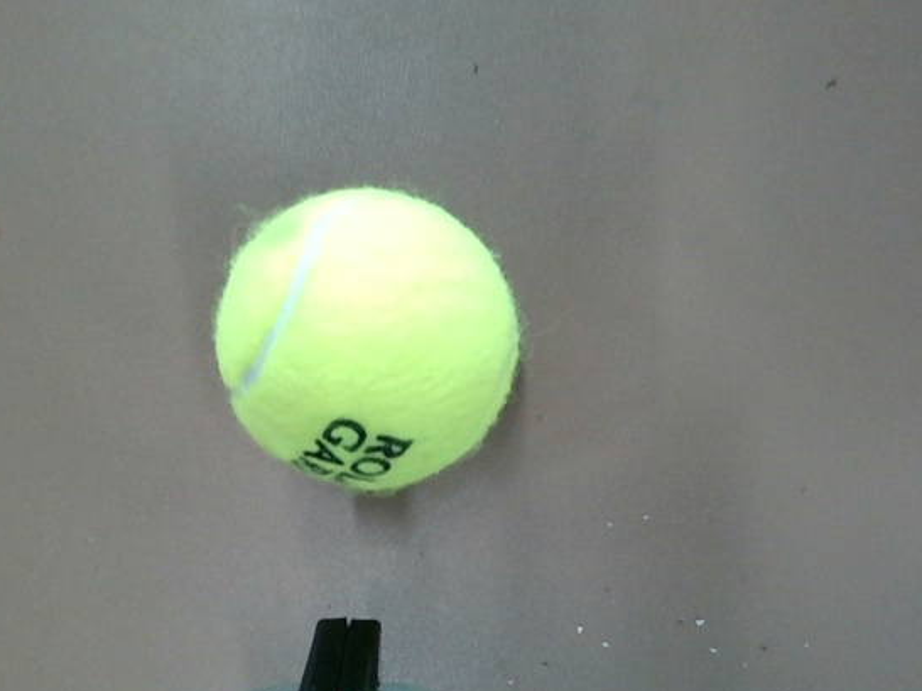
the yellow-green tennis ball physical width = 2.5 inches
